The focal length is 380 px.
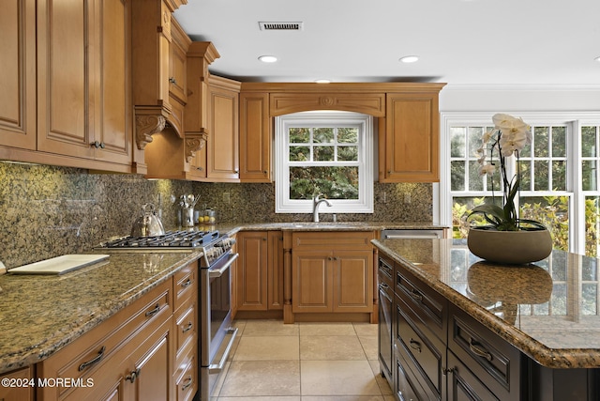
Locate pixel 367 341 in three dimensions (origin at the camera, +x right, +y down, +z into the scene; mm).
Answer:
(563, 1181, 3209)

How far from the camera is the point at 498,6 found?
2.51m

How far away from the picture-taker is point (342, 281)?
365 cm

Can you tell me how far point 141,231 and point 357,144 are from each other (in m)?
2.70

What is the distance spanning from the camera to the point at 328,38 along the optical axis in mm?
2988

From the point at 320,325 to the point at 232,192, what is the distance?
1725 millimetres

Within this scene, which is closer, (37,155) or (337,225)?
(37,155)

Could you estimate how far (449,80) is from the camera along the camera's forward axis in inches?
162

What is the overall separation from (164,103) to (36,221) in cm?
83

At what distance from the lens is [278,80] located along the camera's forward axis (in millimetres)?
4109

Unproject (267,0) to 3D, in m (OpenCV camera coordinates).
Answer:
(-0.21, -1.27, 2.43)

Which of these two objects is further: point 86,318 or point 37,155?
point 37,155

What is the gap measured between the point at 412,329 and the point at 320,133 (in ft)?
9.80

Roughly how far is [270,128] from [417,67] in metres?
1.57

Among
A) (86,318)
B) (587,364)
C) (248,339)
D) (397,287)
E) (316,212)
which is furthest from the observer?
(316,212)

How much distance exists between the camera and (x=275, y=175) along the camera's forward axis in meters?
4.33

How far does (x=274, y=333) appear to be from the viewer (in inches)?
133

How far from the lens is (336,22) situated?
272 cm

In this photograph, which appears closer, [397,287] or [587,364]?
[587,364]

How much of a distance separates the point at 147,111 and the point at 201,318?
120 cm

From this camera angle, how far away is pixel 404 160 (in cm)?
400

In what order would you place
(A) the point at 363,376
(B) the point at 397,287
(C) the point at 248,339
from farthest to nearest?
(C) the point at 248,339
(A) the point at 363,376
(B) the point at 397,287

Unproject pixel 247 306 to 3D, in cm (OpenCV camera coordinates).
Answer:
(-50, 102, 370)
